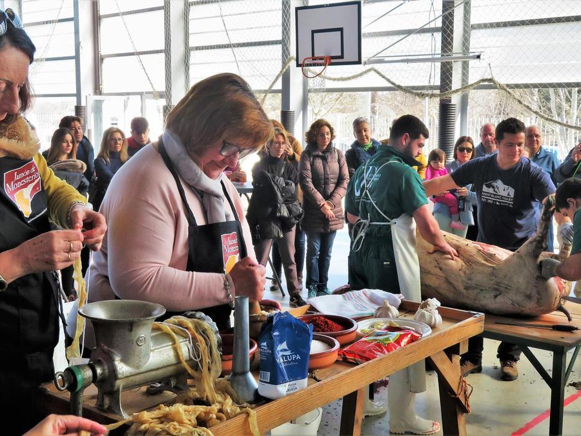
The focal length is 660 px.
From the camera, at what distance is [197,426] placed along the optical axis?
1408mm

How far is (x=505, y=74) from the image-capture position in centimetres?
753

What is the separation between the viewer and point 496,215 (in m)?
4.43

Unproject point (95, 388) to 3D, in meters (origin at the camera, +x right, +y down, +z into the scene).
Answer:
(-0.49, 0.43, 1.66)

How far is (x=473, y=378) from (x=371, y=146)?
3165 mm

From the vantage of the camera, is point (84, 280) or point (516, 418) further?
point (516, 418)

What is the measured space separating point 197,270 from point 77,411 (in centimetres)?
61

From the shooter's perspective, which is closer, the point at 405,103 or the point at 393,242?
the point at 393,242

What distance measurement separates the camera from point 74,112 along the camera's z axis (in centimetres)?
1299

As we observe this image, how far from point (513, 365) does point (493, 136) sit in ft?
9.68

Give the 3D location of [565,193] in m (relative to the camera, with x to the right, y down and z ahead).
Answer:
(1.36, -0.12, 3.23)

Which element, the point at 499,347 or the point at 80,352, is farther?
the point at 499,347

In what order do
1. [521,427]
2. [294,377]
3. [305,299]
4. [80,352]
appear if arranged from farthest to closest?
[305,299] → [521,427] → [80,352] → [294,377]

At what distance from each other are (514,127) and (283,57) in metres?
5.61

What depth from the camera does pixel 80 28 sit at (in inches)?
486

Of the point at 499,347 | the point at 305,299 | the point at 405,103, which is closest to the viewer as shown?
the point at 499,347

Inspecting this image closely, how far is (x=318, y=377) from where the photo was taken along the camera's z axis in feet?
5.72

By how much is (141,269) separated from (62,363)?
53cm

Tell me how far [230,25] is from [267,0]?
86 cm

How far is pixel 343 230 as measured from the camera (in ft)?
33.4

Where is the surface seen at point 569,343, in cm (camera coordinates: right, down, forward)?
(117, 53, 275)

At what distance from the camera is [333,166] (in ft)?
20.0

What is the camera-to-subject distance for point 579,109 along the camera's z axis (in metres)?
7.15
